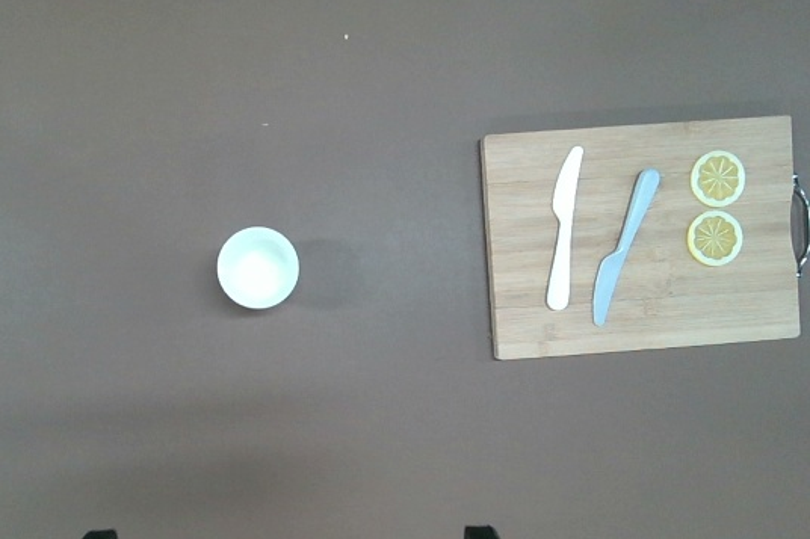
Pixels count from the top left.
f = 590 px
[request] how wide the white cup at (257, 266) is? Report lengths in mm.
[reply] The span of the white cup at (257, 266) from edge to edge is 76 millimeters.
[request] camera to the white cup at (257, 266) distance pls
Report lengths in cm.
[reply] Seen from the camera, the white cup at (257, 266) lies at a depth of 56.7 centimeters.
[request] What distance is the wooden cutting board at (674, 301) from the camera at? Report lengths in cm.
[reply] The wooden cutting board at (674, 301) sits 62.0 centimeters from the camera.
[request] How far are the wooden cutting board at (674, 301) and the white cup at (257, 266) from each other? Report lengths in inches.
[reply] The actual distance between the wooden cutting board at (674, 301) and the white cup at (257, 266) is close to 17.4 inches.
